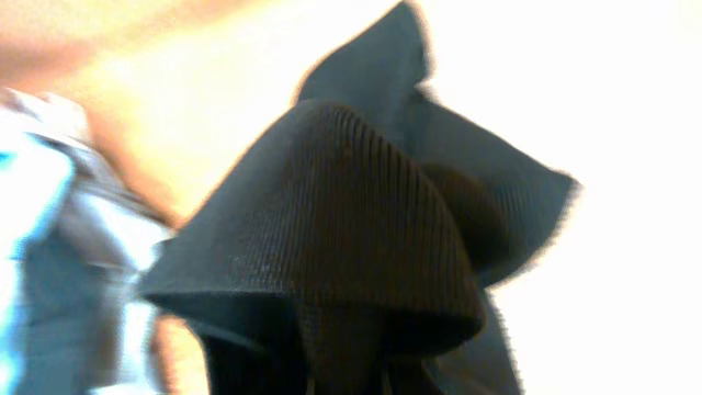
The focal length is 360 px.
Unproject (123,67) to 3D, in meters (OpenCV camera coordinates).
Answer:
(-0.192, -0.109, 0.295)

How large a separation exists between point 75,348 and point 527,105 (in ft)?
1.224

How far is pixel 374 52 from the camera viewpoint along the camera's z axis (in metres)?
0.258

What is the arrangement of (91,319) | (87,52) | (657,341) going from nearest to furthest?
(657,341) → (91,319) → (87,52)

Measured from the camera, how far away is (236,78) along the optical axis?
27.7 cm

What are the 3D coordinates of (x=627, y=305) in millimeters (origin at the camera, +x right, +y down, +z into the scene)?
(181, 71, 232)

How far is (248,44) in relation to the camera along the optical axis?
0.274 m

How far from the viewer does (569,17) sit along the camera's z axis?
23.4 cm

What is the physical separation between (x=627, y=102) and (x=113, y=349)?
41.4 cm

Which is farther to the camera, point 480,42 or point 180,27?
point 180,27

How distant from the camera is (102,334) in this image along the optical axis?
276 millimetres

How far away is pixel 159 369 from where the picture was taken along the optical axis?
0.295 meters

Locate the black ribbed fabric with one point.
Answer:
[330,221]

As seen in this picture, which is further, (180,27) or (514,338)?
(180,27)

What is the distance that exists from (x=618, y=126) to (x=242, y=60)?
27.0 cm

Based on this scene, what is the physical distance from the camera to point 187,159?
28.6 cm

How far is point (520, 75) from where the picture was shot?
241 millimetres

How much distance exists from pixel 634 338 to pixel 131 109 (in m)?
0.411
